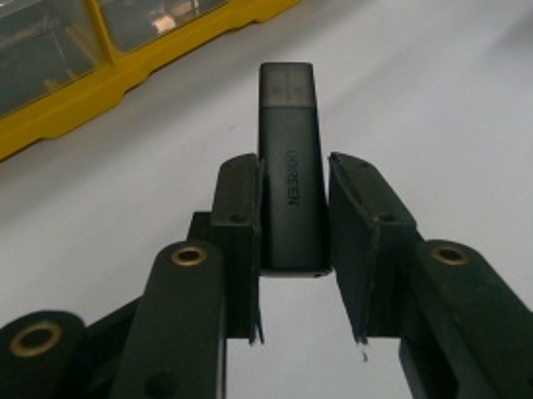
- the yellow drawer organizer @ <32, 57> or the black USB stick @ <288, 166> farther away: yellow drawer organizer
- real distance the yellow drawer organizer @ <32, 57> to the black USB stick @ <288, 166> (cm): 22
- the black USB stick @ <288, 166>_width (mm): 13
